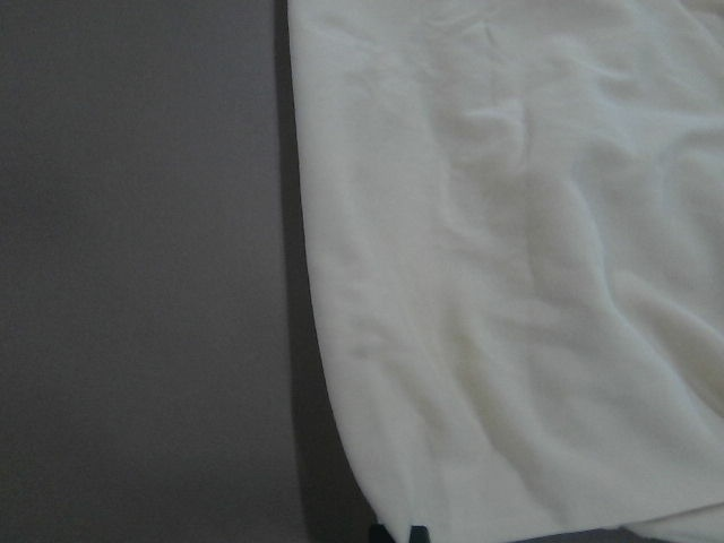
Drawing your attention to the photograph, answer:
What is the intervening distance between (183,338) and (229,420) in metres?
0.030

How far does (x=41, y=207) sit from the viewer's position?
167mm

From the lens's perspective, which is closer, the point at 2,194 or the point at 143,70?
the point at 2,194

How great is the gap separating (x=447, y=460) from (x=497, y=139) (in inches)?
4.64

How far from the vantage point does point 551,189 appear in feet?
0.643

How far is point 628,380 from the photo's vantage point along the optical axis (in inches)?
7.19

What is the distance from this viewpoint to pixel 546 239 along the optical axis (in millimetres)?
192

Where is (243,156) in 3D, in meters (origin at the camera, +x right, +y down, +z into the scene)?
(-0.042, -0.042, 0.186)

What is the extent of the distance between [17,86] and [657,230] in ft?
0.771

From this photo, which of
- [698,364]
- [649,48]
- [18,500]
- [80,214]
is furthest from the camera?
[649,48]

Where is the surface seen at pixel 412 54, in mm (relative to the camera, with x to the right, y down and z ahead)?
(19, -86, 206)

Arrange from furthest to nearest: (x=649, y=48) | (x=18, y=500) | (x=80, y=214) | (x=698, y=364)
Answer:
(x=649, y=48)
(x=698, y=364)
(x=80, y=214)
(x=18, y=500)

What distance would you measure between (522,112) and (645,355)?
0.332 ft

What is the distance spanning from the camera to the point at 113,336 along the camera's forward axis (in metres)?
0.163

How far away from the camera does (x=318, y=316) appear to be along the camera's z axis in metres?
0.171

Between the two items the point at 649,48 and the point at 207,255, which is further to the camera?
the point at 649,48

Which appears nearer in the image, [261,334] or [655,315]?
[261,334]

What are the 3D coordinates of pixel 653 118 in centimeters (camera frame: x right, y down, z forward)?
(11.8, -6.3, 21.2)

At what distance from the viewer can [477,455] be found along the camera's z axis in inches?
6.71

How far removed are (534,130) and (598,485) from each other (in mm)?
129

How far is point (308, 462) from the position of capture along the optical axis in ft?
0.549

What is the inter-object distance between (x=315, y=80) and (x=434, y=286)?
8.7 centimetres

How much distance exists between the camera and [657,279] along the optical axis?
0.199 meters
